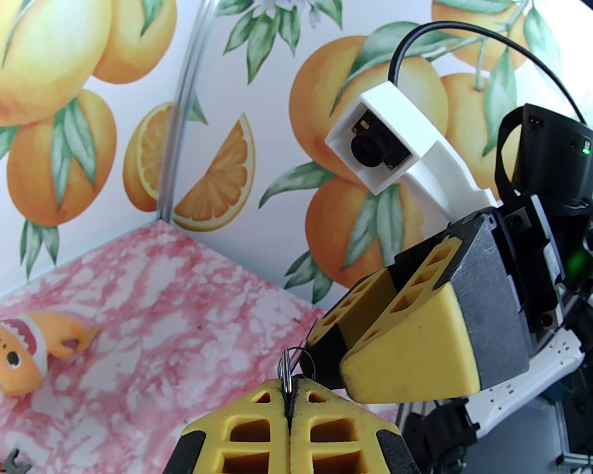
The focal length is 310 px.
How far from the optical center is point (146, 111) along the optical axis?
594 mm

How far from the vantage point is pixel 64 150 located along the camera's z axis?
1.456ft

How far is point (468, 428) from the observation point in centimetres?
29.6

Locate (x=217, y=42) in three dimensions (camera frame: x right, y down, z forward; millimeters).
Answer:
(-164, -447, 594)

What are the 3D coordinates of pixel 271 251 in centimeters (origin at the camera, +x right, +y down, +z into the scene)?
(-4.3, 3.1, 73.0)

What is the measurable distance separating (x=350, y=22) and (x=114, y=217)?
0.668m

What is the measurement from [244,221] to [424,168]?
2.018 feet

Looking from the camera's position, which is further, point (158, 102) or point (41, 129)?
point (158, 102)

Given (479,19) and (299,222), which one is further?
(299,222)

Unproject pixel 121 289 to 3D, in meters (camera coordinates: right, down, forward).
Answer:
(-0.324, 0.098, 0.533)

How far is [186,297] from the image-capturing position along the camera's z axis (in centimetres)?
58.0

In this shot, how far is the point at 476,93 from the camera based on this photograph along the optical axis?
44.0 cm

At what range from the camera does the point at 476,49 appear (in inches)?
15.94

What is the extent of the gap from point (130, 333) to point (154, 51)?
55.6cm

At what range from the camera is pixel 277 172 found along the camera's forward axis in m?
0.658

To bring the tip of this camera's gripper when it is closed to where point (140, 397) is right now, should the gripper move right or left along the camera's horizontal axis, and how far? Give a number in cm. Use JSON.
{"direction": "left", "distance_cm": 21.0}

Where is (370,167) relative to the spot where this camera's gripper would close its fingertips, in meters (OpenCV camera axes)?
(0.044, -0.080, 0.052)

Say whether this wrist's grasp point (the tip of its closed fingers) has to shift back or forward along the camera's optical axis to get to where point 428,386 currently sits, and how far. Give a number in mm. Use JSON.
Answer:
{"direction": "back", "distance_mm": 19}

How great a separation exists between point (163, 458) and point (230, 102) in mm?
679

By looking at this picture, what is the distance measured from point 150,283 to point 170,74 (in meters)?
0.463

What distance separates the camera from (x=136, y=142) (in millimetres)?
618

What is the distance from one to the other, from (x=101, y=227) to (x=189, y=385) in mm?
429

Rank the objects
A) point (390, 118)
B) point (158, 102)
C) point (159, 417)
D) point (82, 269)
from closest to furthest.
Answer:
point (390, 118) → point (159, 417) → point (82, 269) → point (158, 102)

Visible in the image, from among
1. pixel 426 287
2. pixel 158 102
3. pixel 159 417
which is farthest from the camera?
pixel 158 102

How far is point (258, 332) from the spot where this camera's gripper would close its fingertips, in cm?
48.7

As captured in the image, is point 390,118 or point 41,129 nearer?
point 390,118

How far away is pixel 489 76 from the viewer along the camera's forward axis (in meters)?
0.415
